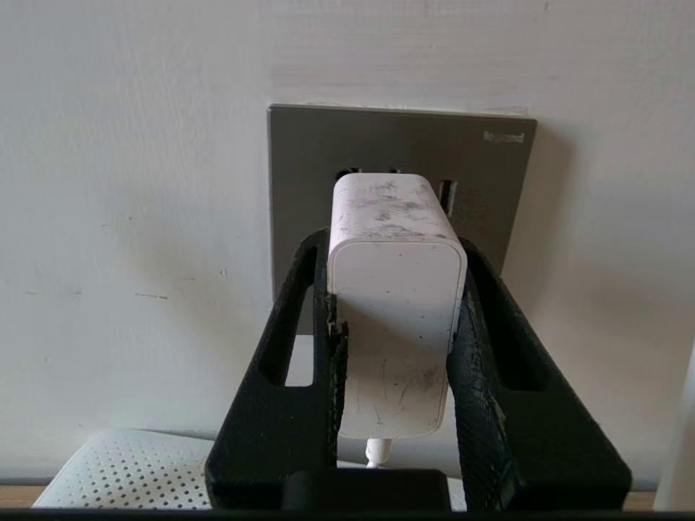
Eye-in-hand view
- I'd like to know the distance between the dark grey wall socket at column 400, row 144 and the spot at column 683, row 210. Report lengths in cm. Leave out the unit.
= 11.4
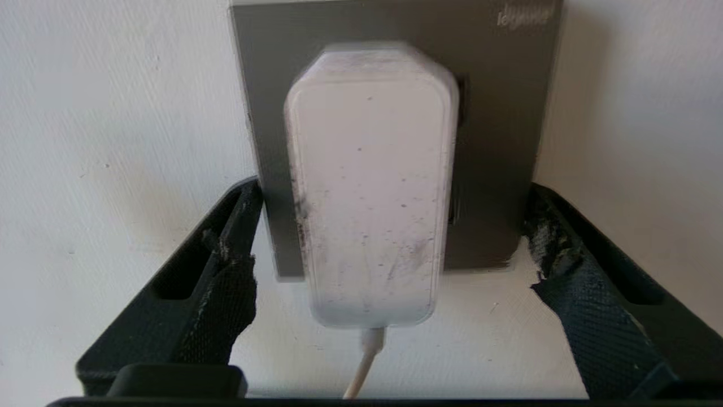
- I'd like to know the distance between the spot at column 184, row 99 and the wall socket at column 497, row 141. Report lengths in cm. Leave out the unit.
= 10.4
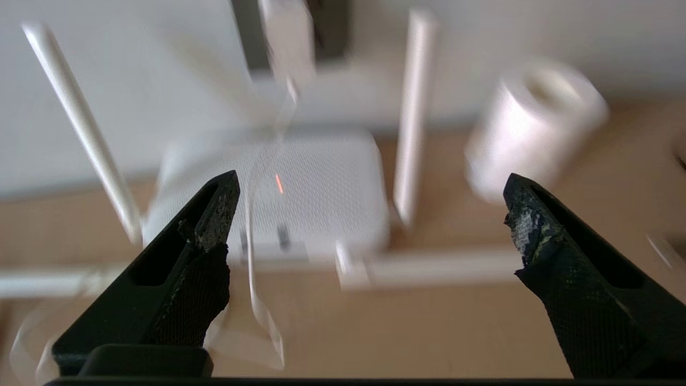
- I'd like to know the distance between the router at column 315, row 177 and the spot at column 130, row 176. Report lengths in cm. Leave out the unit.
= 20.7
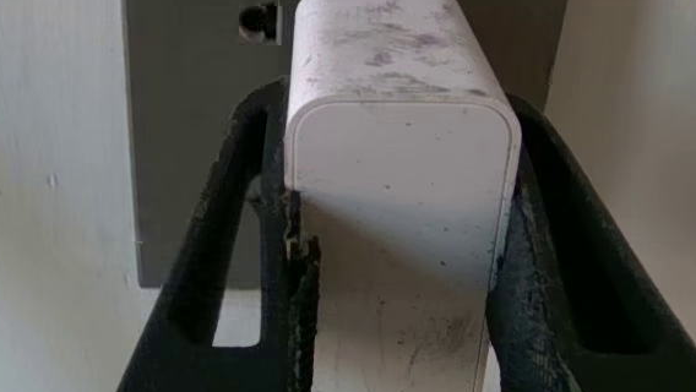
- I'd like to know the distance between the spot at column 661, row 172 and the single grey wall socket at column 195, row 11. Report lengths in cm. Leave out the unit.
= 11.4
